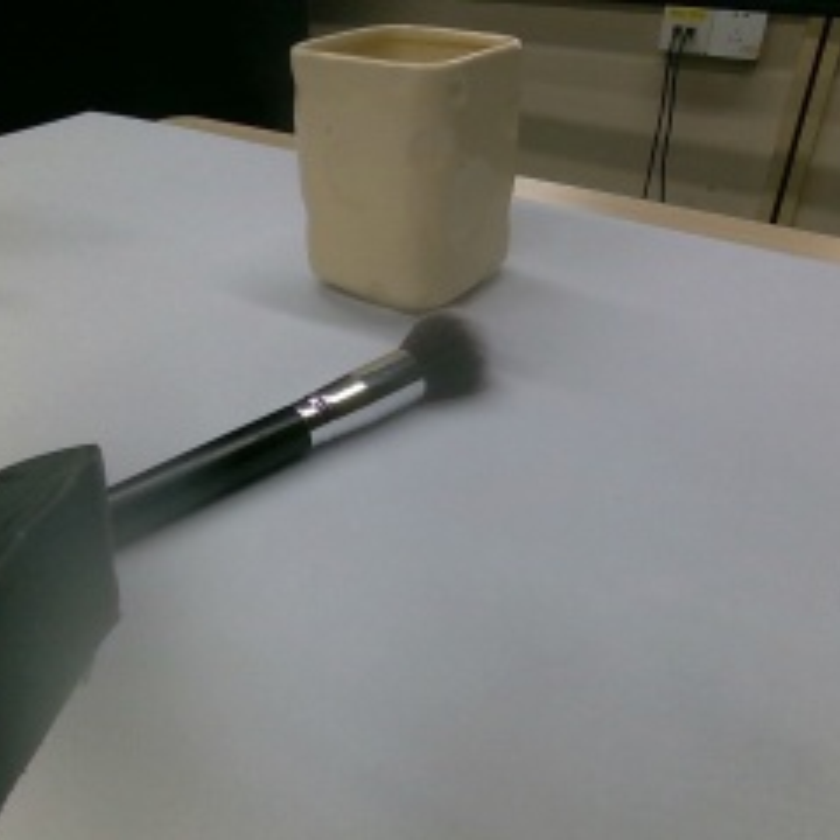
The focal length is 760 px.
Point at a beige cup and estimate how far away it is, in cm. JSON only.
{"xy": [404, 89], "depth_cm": 28.9}
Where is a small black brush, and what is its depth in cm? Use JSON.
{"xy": [432, 369], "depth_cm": 28.4}
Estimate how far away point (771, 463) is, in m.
0.260
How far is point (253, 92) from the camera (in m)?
1.453
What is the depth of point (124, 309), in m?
0.358
